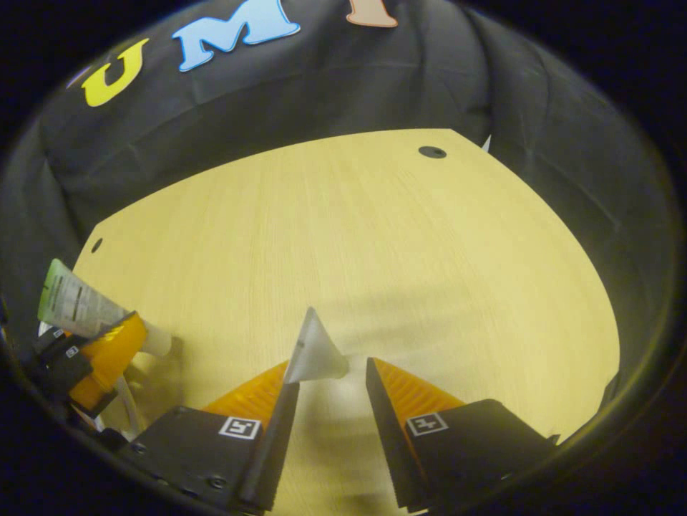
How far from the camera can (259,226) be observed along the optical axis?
28.0cm

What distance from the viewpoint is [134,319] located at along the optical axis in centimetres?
12.6

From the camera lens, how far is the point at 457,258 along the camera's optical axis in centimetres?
22.0

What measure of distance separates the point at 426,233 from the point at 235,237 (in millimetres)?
225

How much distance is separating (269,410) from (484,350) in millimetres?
173

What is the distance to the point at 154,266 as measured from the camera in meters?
0.260

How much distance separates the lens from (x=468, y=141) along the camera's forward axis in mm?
397

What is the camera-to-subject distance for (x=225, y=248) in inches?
10.39

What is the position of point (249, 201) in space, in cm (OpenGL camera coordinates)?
(-13.6, 9.9, -32.0)

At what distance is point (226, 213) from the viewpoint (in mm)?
309

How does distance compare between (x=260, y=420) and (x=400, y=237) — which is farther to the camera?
(x=400, y=237)

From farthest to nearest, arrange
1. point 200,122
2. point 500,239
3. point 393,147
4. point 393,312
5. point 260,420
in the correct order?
point 200,122 → point 393,147 → point 500,239 → point 393,312 → point 260,420

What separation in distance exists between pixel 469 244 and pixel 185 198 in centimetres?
46.9

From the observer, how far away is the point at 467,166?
0.328 meters

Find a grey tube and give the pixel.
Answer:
(313, 352)

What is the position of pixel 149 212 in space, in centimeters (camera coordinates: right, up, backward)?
(-40.5, 12.5, -36.6)

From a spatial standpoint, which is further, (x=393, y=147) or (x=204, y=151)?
(x=204, y=151)

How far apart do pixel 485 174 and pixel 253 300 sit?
0.392 m
